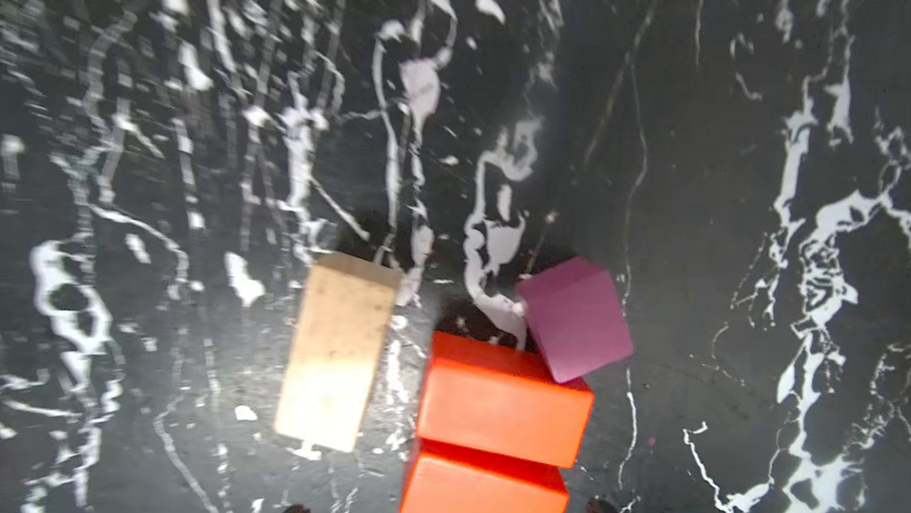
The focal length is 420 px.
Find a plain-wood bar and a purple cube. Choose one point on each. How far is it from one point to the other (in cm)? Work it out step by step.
Plain-wood bar: at (334, 358), depth ≈ 14.0 cm
Purple cube: at (577, 320), depth ≈ 13.8 cm
Difference in the image plane ≈ 8.1 cm
Depth difference = 14.0 - 13.8 = 0.2 cm
Straight-line distance = sqrt(difference in the image plane^2 + depth difference^2) = sqrt(8.1^2 + 0.2^2) = 8.1 cm
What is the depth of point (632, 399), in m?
0.18
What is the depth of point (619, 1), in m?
0.15
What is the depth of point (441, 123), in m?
0.15
